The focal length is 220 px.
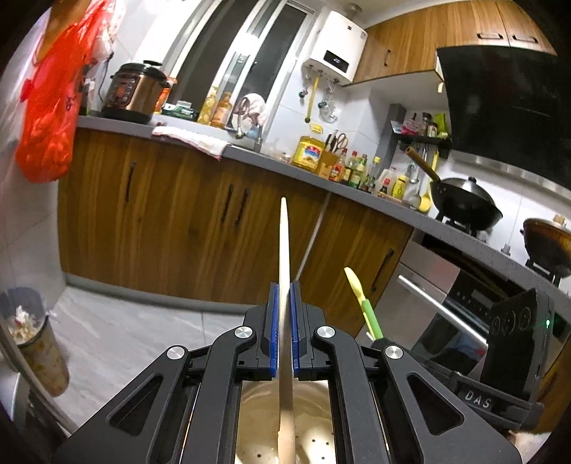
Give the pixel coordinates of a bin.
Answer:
[35,341]

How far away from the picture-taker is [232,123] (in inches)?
46.90

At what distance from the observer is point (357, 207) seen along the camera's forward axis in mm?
820

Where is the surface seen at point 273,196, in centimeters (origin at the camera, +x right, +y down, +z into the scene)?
(-5.3, -16.2, 90.6)

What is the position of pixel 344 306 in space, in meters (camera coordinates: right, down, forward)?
(0.222, 0.268, 0.784)

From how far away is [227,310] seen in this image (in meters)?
1.05

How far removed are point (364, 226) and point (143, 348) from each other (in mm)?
989

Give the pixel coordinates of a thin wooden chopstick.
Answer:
[283,242]

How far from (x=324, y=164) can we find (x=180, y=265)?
102.4 cm

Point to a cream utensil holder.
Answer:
(314,428)

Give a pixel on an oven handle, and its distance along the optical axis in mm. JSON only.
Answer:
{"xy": [439, 310], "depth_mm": 420}

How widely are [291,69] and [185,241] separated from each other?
4.398 ft

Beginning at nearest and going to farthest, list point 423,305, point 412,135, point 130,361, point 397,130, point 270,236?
point 423,305
point 130,361
point 270,236
point 412,135
point 397,130

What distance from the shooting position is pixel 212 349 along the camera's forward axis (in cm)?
6.8

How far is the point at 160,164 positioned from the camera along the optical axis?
68.3cm

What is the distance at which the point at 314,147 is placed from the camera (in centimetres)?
127.0

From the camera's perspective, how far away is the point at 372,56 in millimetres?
1035

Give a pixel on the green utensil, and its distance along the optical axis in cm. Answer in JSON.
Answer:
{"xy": [369, 316], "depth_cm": 16.6}

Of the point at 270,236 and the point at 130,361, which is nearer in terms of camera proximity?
the point at 130,361

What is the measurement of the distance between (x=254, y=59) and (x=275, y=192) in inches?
46.10

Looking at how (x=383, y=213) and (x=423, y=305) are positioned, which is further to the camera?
(x=383, y=213)

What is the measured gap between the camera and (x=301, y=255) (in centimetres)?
107.7
